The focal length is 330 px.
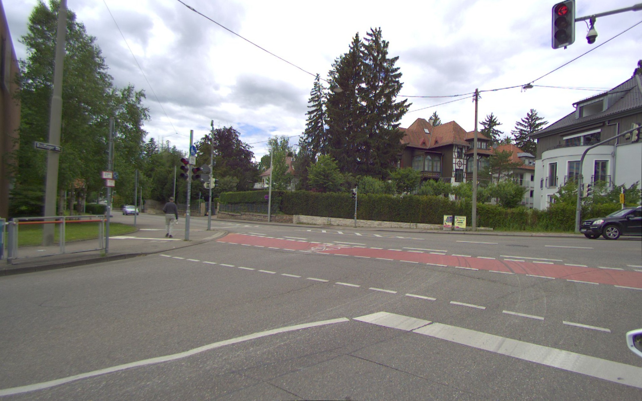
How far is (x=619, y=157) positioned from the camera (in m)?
29.2

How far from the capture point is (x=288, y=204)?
112 ft

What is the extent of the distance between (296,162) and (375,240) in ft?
176

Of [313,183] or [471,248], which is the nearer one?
[471,248]

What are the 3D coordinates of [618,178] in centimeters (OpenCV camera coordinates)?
(2619, -210, 2921)

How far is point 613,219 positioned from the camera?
58.8 feet

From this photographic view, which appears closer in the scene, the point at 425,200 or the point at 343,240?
the point at 343,240

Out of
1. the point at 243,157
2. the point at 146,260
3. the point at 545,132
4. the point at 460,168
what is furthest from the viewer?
the point at 243,157

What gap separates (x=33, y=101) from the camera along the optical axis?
19124 millimetres

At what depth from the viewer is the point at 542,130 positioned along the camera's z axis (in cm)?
3751

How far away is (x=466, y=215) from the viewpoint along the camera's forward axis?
84.0 feet

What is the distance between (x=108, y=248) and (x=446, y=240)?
11.9 meters

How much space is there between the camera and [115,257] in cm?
897

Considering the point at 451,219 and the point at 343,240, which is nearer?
the point at 343,240

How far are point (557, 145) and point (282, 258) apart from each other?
3432 centimetres

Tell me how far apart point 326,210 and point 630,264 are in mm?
24250

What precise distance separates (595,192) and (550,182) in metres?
5.91

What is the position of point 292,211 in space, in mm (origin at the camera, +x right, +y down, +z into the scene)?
(-3207, 814, 33822)

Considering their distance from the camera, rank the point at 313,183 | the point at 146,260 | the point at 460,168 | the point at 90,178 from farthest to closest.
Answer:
the point at 460,168
the point at 313,183
the point at 90,178
the point at 146,260

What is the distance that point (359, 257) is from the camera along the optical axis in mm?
8632

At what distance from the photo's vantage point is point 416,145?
54.9 meters

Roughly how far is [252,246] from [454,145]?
1842 inches

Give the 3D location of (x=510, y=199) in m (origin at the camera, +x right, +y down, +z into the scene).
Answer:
(21.20, -0.40, 37.34)
